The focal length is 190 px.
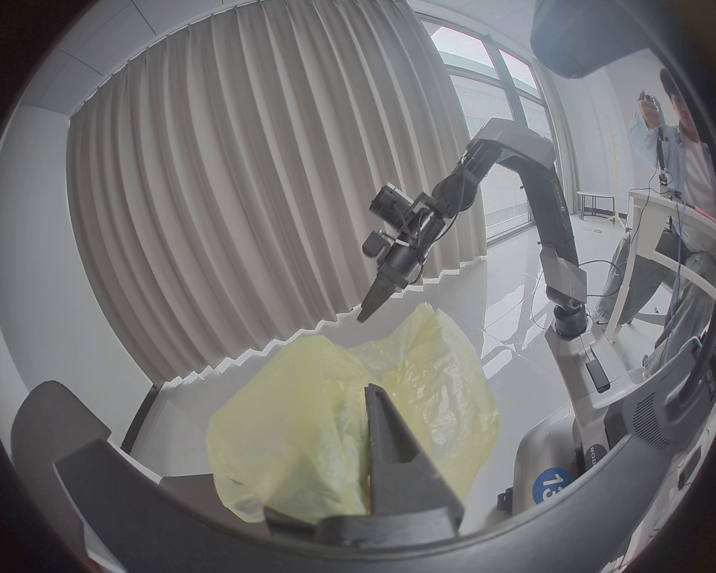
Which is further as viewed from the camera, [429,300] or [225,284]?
[429,300]

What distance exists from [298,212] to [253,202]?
0.986 feet

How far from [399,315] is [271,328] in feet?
3.166

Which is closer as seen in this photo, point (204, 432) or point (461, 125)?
point (204, 432)

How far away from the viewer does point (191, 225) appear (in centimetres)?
97.5

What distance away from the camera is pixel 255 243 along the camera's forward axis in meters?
1.209

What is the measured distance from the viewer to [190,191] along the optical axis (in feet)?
3.005

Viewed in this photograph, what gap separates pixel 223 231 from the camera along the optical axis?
1.076m

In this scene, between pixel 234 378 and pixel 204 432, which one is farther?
pixel 234 378

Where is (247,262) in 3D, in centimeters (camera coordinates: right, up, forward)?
(-73.0, 16.3, 117.1)

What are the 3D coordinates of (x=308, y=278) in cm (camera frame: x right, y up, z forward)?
(-34.8, 6.6, 135.8)

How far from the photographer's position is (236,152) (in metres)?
0.934

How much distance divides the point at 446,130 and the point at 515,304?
139.0 centimetres

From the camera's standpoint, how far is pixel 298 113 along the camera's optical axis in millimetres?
977

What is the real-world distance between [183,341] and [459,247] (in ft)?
8.169

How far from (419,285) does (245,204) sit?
146.4 cm

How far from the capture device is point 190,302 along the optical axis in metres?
1.151

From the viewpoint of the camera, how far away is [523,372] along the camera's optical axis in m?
0.657

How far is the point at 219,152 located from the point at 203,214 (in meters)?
0.428

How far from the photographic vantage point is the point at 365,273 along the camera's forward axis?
1.478 m

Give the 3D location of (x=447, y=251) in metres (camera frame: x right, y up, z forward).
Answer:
(0.784, 0.317, 1.588)
